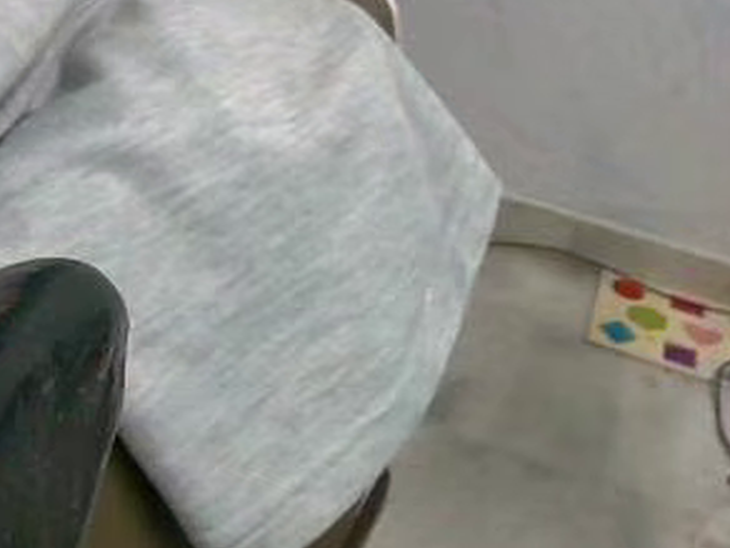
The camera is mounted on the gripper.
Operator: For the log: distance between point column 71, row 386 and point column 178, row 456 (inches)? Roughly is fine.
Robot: 6
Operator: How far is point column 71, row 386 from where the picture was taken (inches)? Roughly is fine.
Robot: 3
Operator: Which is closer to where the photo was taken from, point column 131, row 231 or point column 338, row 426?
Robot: point column 131, row 231
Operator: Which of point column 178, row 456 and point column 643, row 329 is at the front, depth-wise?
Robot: point column 178, row 456
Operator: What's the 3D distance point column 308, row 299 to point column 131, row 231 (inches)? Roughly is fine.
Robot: 2
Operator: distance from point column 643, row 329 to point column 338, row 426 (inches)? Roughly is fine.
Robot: 46
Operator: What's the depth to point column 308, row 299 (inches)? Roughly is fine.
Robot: 10
